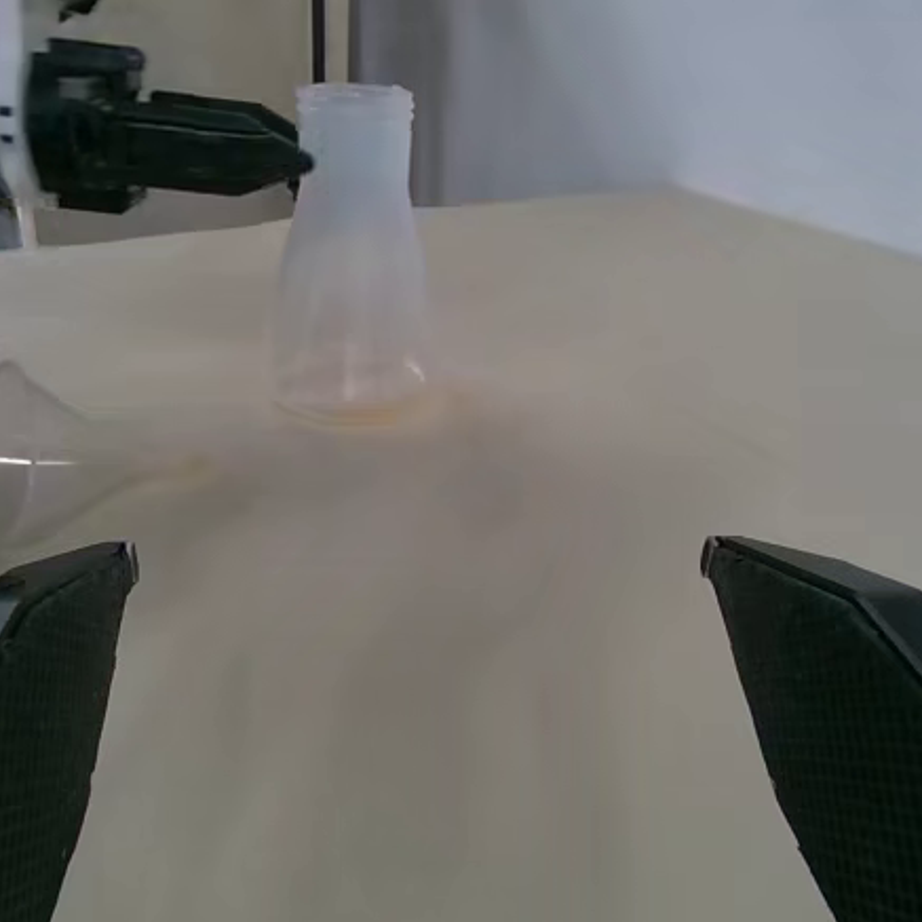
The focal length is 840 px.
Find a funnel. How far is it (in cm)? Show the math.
Position in the image: (351, 323)
Opposite edges: (352, 85), (352, 423)
Size in the image = 423 − 85 = 338 px
Physical size ≈ 13.8 cm
Depth = focal length × physical size ÷ size in the image = 840 × 13.8 ÷ 338 = 34.3 cm
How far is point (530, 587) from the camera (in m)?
0.275
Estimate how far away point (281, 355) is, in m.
0.374
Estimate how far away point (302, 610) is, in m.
0.265
